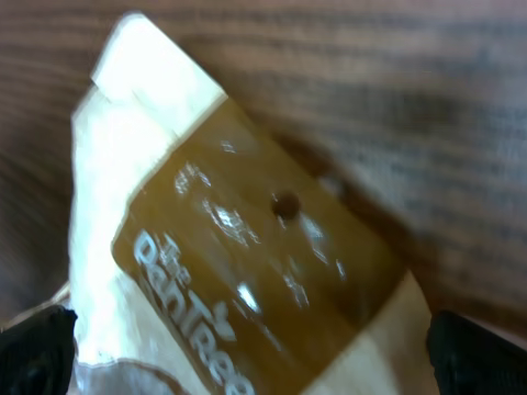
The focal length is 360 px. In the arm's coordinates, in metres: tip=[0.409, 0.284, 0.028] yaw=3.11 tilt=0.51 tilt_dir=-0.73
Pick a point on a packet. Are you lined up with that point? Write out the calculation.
Packet: pixel (245, 295)
Where the gripper would land: (263, 321)
Offset right in the image ≈ -0.006 m
Offset up in the image ≈ 0.007 m
Image right, in the arm's axes = (cos(yaw), sin(yaw)) = (cos(3.11), sin(3.11)) = (-1.000, 0.032)
Image up, in the arm's axes = (-sin(yaw), cos(yaw)) = (-0.032, -1.000)
Move = offset right × image right + offset up × image up = -0.006 × (-1.000, 0.032) + 0.007 × (-0.032, -1.000) = (0.006, -0.007) m
New position = tip + move = (0.409, 0.284) + (0.006, -0.007) = (0.415, 0.277) m
Length of the move = √(0.006² + (-0.007)²) = 0.009 m
Lined up (within 0.02 m)? 0.009 < 0.02, so yes
